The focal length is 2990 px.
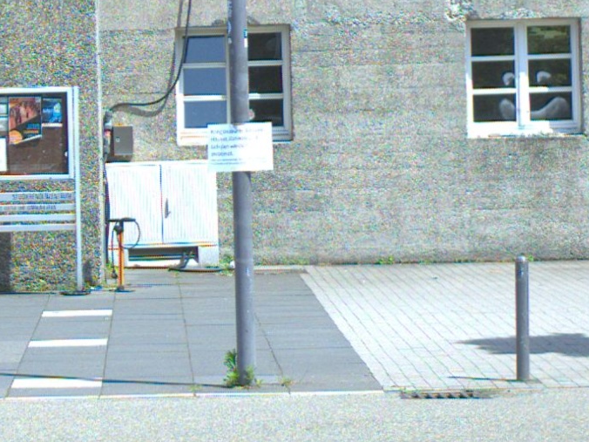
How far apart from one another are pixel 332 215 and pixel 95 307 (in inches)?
211

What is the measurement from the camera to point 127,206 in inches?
1085

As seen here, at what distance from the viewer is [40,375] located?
19.8 metres

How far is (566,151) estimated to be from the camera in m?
30.5

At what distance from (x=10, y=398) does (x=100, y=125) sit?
8582 mm

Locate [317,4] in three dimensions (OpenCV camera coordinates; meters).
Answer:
(0.23, -2.18, 30.34)

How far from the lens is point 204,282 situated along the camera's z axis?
28.0m

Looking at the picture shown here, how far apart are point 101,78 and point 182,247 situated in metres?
3.23

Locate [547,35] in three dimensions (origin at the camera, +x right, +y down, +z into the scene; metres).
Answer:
(2.58, -1.89, 30.67)

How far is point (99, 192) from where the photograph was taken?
26.8 meters

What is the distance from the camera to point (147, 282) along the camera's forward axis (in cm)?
2738

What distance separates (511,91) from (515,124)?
503 centimetres

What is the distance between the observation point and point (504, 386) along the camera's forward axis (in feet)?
61.8

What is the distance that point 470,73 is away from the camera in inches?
1199

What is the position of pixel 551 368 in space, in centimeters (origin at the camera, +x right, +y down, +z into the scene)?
(162, 92, 1893)

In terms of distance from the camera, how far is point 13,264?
27379mm

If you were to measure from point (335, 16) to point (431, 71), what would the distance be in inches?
44.5

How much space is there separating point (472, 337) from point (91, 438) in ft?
22.4
